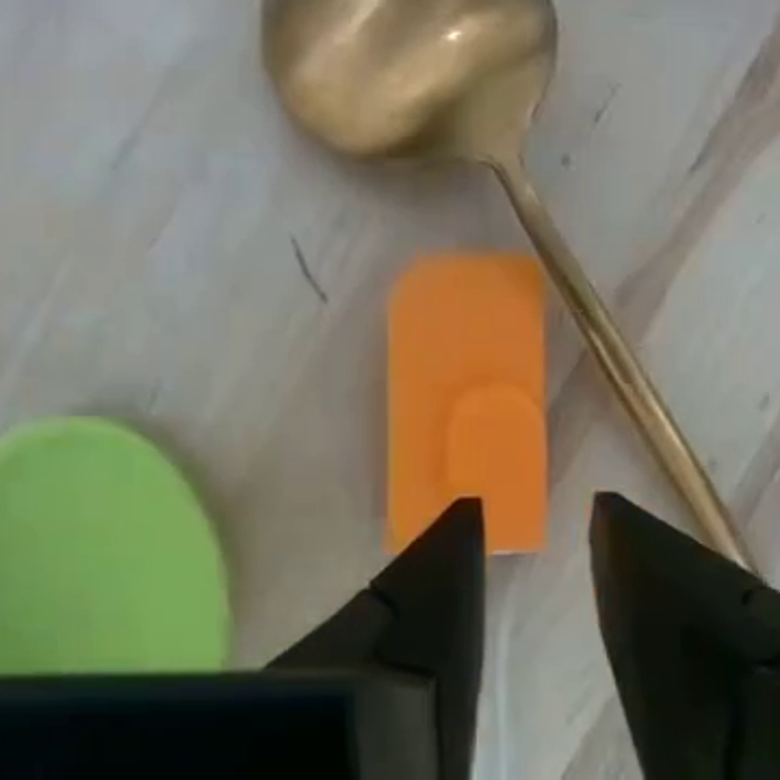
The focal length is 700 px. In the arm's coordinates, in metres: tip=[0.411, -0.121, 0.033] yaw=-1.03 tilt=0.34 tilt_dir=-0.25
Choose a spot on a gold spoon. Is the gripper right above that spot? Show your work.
Gold spoon: pixel (408, 76)
Spot straight below the gripper: (490, 487)
Error right in the picture ≈ -0.014 m
Error up in the picture ≈ 0.075 m
Picture right, in the arm's axes = (cos(yaw), sin(yaw)) = (cos(-1.03), sin(-1.03)) = (0.515, -0.857)
Picture up, in the arm's axes = (-sin(yaw), cos(yaw)) = (0.857, 0.515)
Move = error right × picture right + error up × picture up = -0.014 × (0.515, -0.857) + 0.075 × (0.857, 0.515) = (0.057, 0.051) m
Goal = tip + move = (0.411, -0.121) + (0.057, 0.051) = (0.468, -0.070) m
Distance to move = √(0.057² + 0.051²) = 0.076 m
Lined up (within 0.02 m)? 0.076 ≥ 0.02, so no
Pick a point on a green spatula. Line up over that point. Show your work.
Green spatula: pixel (81, 562)
Spot straight below the gripper: (490, 487)
Error right in the picture ≈ -0.072 m
Error up in the picture ≈ -0.011 m
Picture right, in the arm's axes = (cos(yaw), sin(yaw)) = (cos(-1.03), sin(-1.03)) = (0.515, -0.857)
Picture up, in the arm's axes = (-sin(yaw), cos(yaw)) = (0.857, 0.515)
Move = error right × picture right + error up × picture up = -0.072 × (0.515, -0.857) + (-0.011) × (0.857, 0.515) = (-0.047, 0.056) m
Goal = tip + move = (0.411, -0.121) + (-0.047, 0.056) = (0.364, -0.065) m
Distance to move = √((-0.047)² + 0.056²) = 0.073 m
Lined up before the move (within 0.02 m)? 0.073 ≥ 0.02, so no
